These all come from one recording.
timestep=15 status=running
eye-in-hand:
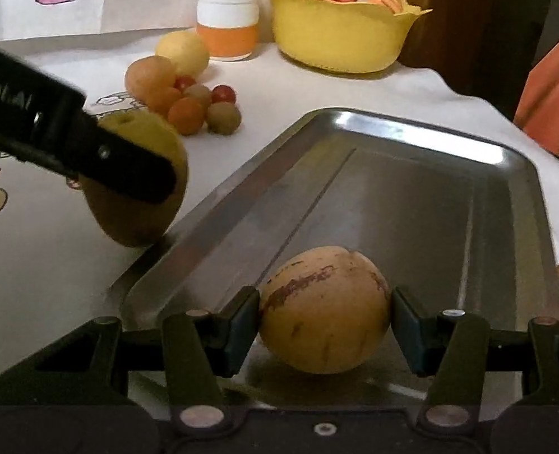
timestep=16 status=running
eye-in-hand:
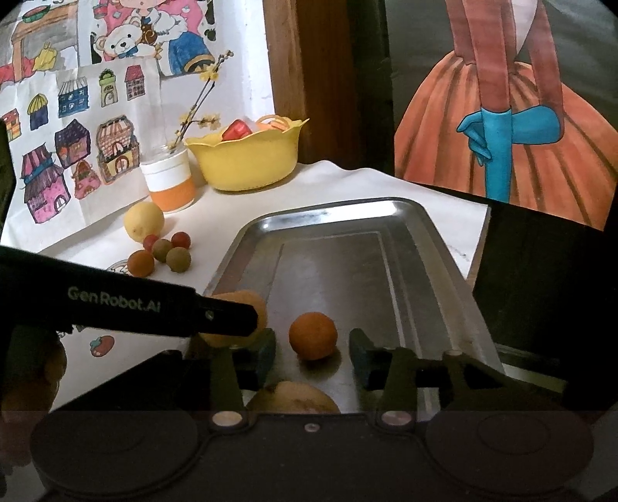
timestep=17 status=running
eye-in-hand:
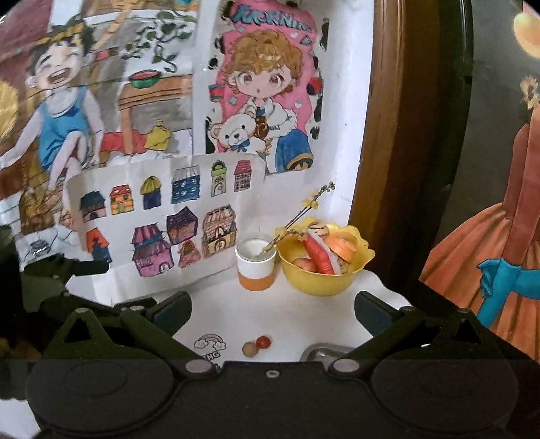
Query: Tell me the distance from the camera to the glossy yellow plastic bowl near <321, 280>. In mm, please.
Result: 465 millimeters
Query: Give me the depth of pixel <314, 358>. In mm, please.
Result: 394 millimeters
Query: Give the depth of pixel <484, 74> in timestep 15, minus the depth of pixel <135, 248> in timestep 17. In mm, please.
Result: 280 millimeters
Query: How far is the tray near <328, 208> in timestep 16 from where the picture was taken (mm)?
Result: 322 millimeters
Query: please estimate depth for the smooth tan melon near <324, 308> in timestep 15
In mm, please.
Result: 125 millimeters
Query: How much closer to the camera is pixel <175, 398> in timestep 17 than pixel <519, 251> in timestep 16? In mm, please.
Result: 552 millimeters
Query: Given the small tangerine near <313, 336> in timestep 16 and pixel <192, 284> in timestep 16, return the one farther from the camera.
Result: pixel <192, 284> in timestep 16
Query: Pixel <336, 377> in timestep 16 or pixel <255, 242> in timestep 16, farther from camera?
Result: pixel <255, 242> in timestep 16
